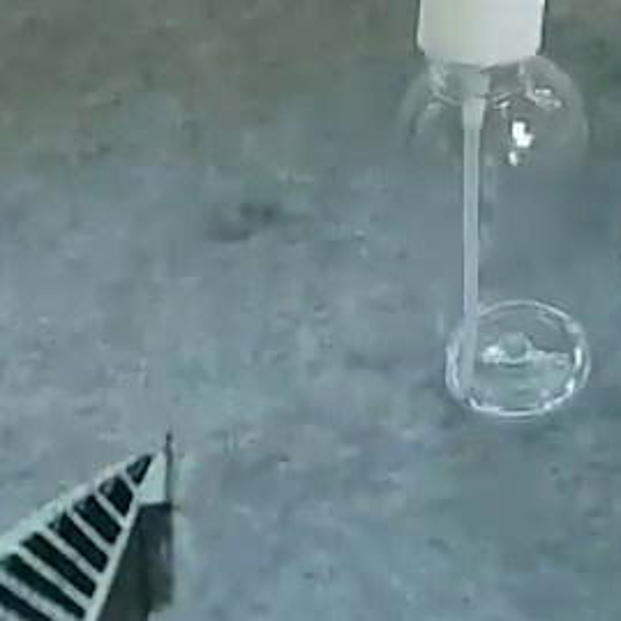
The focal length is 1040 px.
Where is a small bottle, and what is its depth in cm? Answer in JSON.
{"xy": [492, 107], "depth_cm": 20.2}
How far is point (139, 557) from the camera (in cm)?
11.9
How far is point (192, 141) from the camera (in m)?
0.37
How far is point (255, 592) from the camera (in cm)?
25.4
